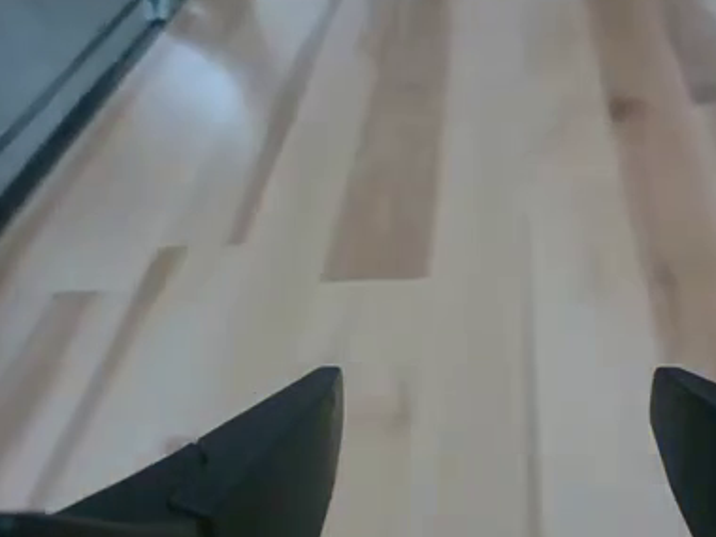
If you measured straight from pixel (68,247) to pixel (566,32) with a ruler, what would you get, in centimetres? approx 30.8 centimetres
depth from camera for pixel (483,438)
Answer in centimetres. 19.9 centimetres or so.
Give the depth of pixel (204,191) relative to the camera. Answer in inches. 13.1 inches or so.
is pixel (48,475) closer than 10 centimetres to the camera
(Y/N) N
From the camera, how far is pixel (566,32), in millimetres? Maybe 372 millimetres.
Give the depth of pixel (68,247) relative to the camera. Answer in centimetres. It's roughly 32.5 centimetres from the lens.
